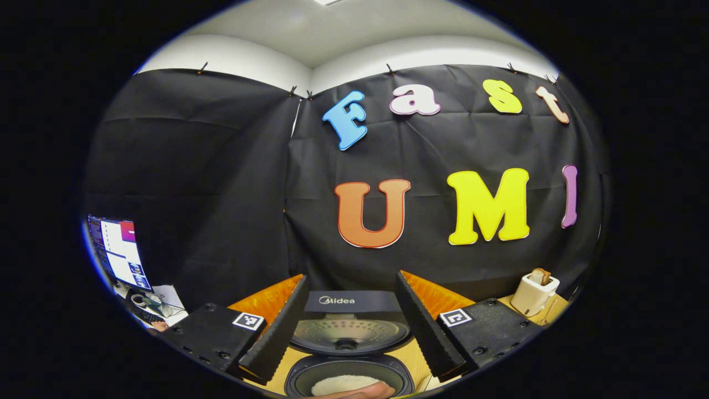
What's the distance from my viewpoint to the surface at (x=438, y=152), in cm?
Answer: About 55.4 centimetres
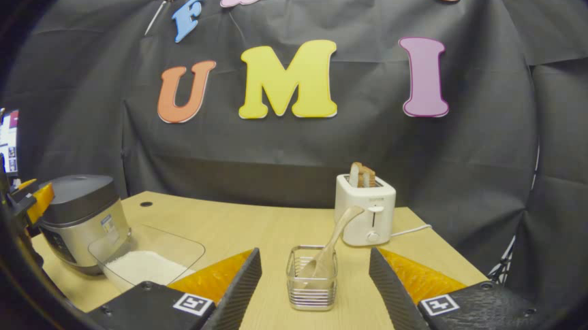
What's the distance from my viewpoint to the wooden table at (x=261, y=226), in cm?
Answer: About 64.0 centimetres
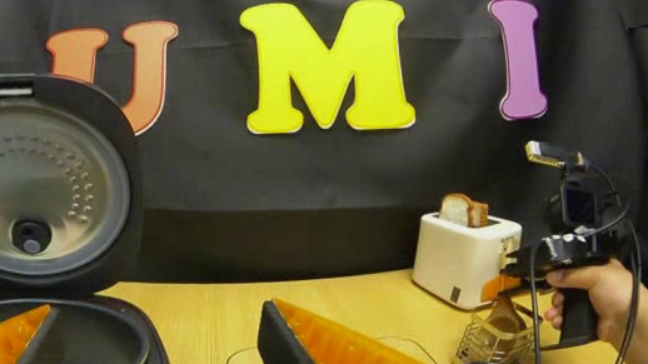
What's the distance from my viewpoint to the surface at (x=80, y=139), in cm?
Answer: About 27.4 centimetres
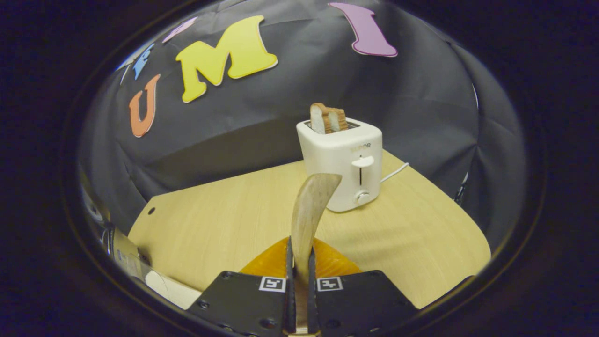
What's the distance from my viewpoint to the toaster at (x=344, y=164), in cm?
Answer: About 22.9 centimetres
